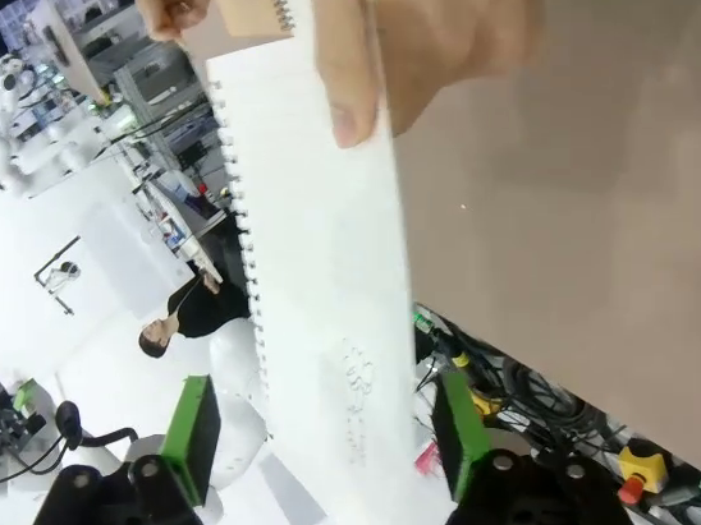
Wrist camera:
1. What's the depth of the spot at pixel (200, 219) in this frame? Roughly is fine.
Maybe 95 inches.
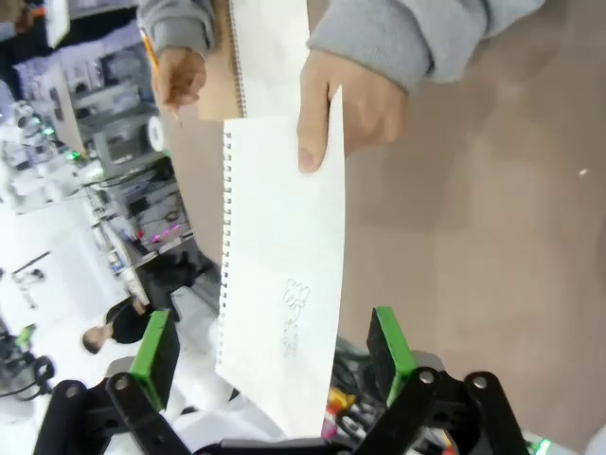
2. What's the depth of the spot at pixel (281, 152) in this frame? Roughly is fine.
Maybe 9 inches.
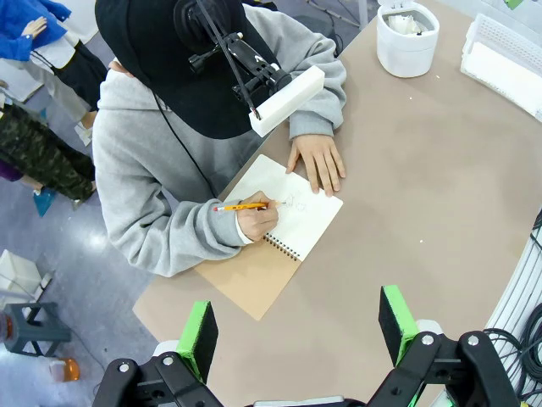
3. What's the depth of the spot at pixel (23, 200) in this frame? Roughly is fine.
Maybe 82 inches.
